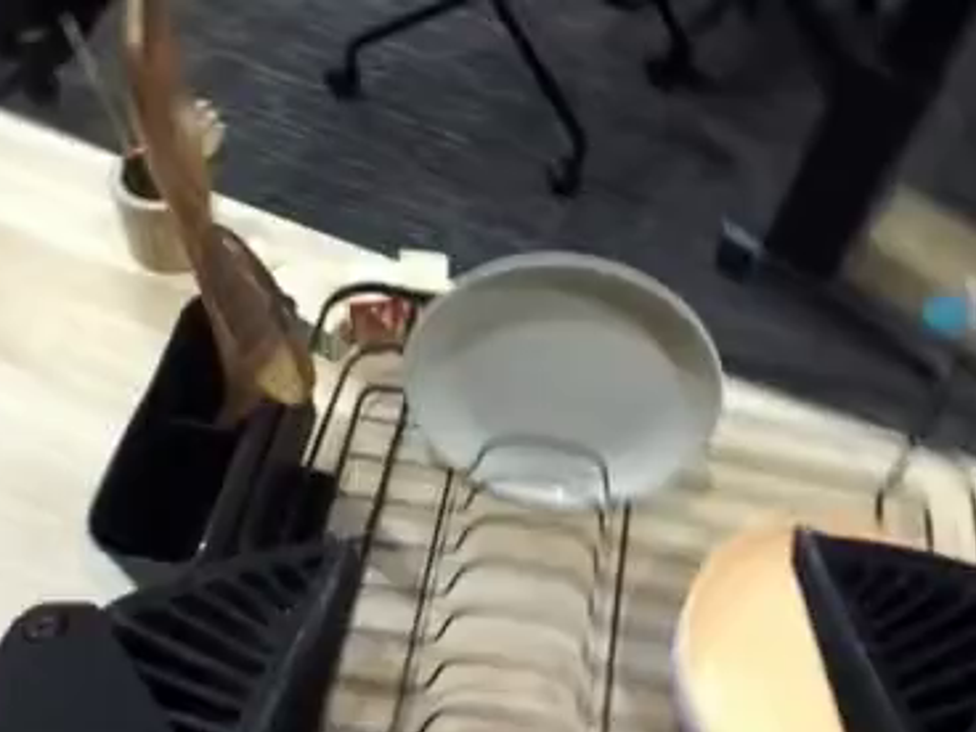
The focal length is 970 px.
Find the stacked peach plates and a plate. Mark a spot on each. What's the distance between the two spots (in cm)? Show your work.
Stacked peach plates: pixel (767, 674), depth: about 51.2 cm
Plate: pixel (563, 377), depth: about 54.5 cm
Gap across the image: about 19.3 cm
Depth gap = 54.5 - 51.2 = 3.3 cm
Straight-line distance = sqrt(gap across the image^2 + depth gap^2) = sqrt(19.3^2 + 3.3^2) = 19.6 cm
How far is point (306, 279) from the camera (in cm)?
62.6
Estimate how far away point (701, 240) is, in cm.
198.1
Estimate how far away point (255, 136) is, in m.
1.942
